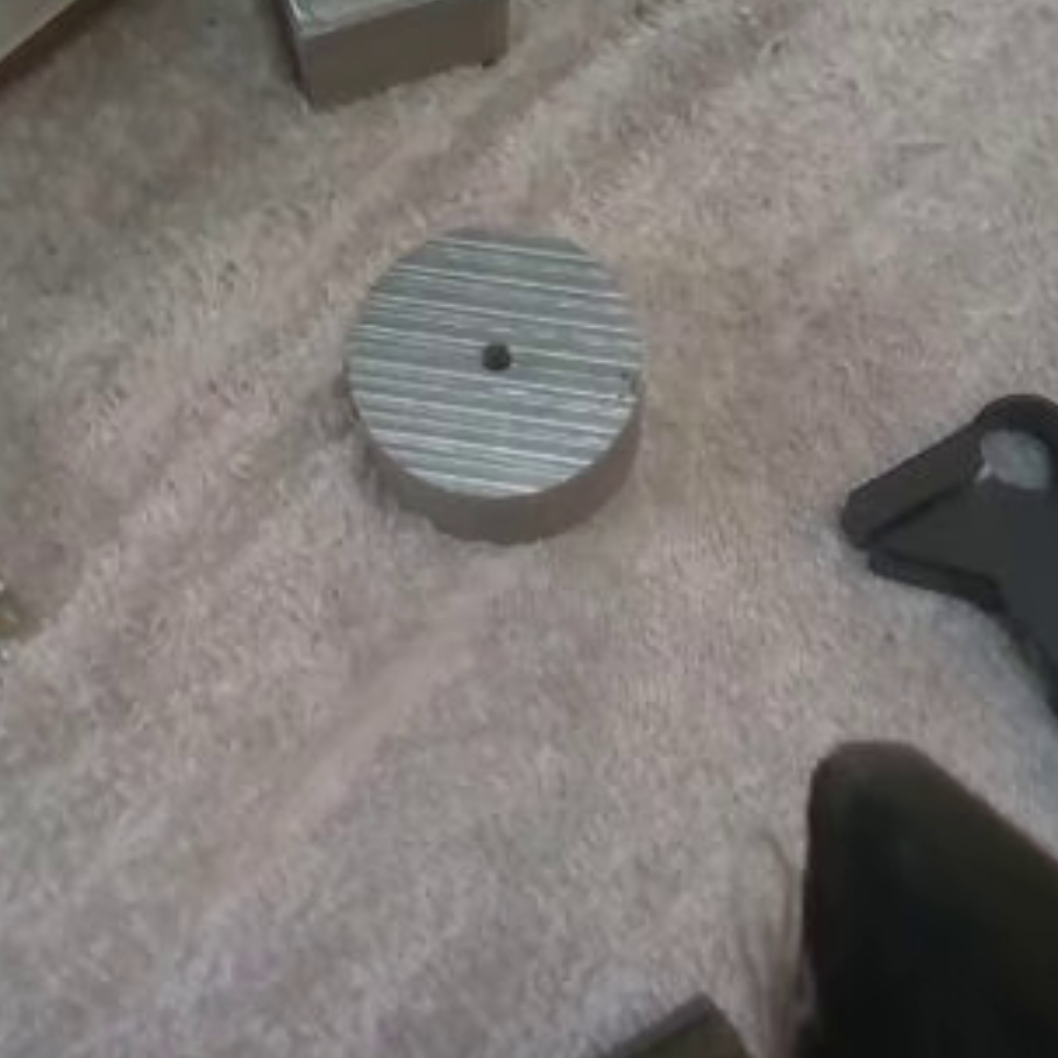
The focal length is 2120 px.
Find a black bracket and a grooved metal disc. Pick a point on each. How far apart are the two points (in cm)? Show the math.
Black bracket: at (1017, 515), depth: about 35.1 cm
Grooved metal disc: at (497, 340), depth: about 35.8 cm
Gap in the image plane: about 8.9 cm
Depth gap = 35.8 - 35.1 = 0.7 cm
Distance = sqrt(gap in the image plane^2 + depth gap^2) = sqrt(8.9^2 + 0.7^2) = 8.9 cm
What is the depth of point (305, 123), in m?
0.41
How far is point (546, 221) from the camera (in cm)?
39.5
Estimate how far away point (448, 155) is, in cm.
40.2
